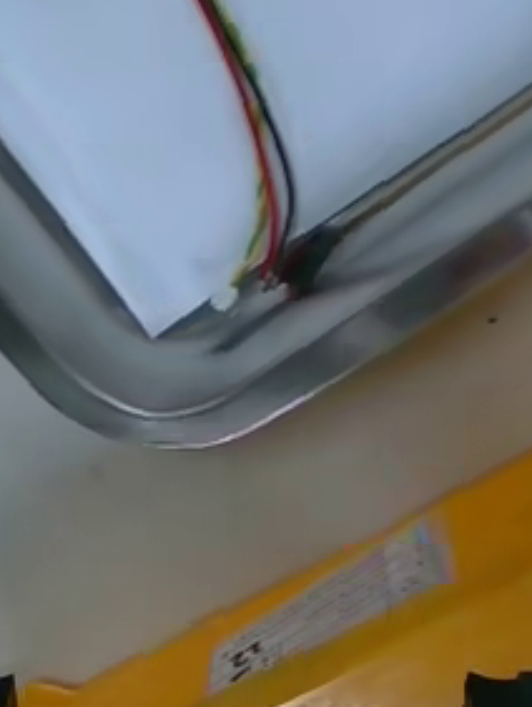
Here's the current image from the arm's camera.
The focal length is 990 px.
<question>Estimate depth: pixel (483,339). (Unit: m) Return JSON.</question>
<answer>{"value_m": 0.246}</answer>
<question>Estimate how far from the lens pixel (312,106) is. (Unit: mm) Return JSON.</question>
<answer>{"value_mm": 221}</answer>
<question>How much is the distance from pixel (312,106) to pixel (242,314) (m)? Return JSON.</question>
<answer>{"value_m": 0.054}</answer>
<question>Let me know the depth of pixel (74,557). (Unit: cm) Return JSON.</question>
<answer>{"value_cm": 29.9}</answer>
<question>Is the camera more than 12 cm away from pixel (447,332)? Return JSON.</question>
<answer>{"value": true}</answer>
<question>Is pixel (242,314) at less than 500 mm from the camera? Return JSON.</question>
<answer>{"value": true}</answer>
